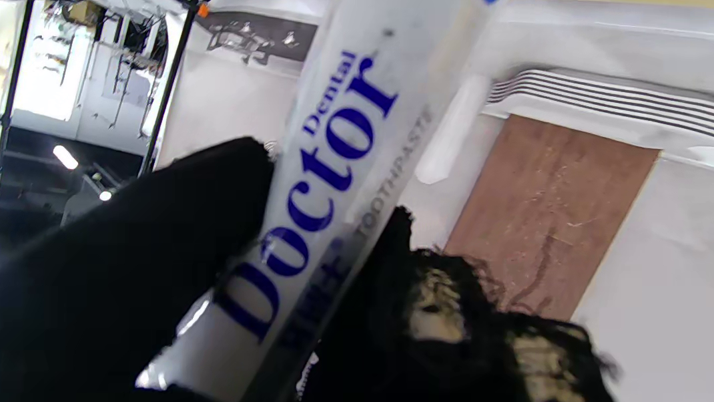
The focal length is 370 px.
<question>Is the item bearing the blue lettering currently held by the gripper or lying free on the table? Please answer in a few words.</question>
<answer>Held by the gripper.</answer>
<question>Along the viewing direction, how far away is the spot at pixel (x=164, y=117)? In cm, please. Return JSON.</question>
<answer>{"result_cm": 98.9}</answer>
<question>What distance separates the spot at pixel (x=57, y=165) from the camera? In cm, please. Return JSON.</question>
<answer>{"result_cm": 404.0}</answer>
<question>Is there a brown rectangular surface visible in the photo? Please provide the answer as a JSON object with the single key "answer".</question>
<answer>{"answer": "yes"}</answer>
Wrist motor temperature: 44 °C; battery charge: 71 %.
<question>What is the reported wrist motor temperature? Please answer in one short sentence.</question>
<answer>The wrist motor temperature is 44 °C.</answer>
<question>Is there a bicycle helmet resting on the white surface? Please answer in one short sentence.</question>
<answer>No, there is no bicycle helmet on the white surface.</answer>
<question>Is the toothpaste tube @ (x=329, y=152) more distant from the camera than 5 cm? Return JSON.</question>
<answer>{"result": true}</answer>
